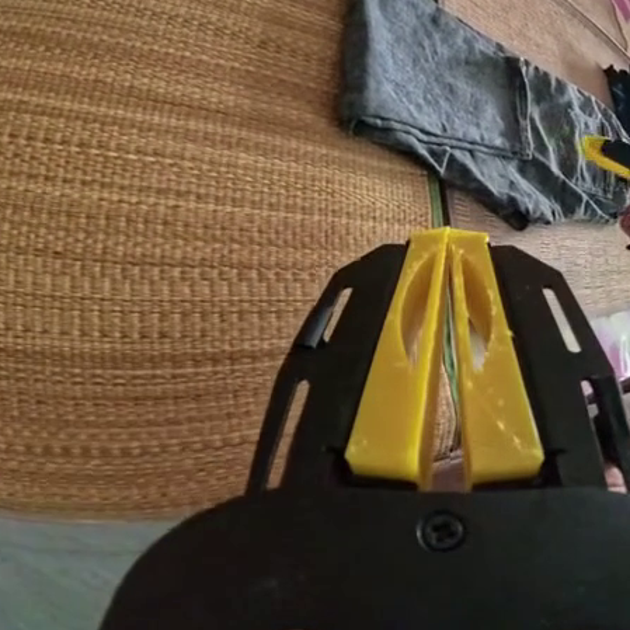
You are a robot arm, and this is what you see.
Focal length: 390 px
Q1. Determine the additional camera distance of the spot at pixel (424, 34) over the spot at pixel (228, 155). Answer in a sentence.
A1. My estimate is 8.8 cm.

Q2. Say which is nearer to the lens: the spot at pixel (357, 403) or the spot at pixel (501, 117). Answer in a sentence.
A2. The closer one is the spot at pixel (357, 403).

Q3. Report the depth value at the spot at pixel (190, 56). Answer in a sentence.
A3. The spot at pixel (190, 56) sits about 33.0 cm away.

